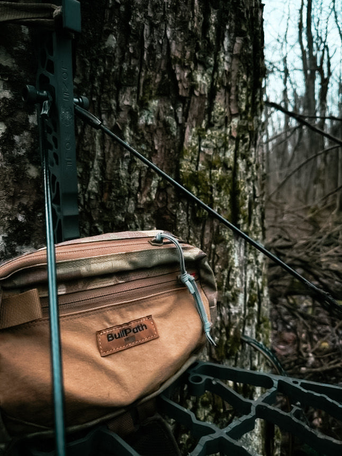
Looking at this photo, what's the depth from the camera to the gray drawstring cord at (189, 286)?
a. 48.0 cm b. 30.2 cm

a.

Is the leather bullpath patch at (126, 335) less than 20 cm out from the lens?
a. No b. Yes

a.

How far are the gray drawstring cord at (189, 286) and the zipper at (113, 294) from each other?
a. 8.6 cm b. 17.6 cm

a.

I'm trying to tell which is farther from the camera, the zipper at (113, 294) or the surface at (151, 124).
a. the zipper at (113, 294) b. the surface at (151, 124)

b.

